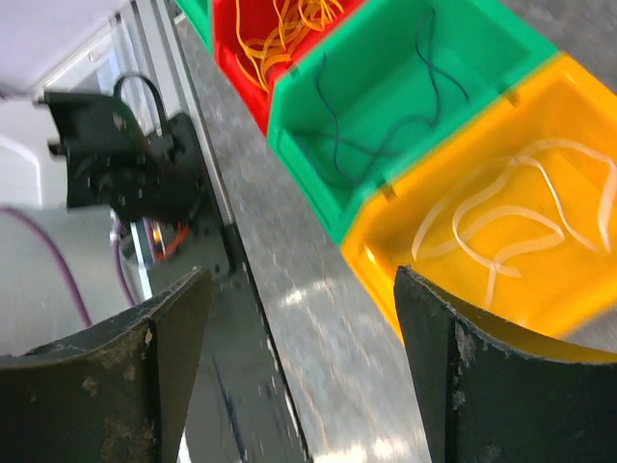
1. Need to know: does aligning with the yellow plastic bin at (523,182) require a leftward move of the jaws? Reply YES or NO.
NO
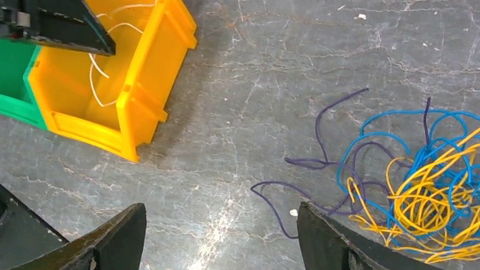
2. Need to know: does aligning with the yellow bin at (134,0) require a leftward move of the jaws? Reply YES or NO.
YES
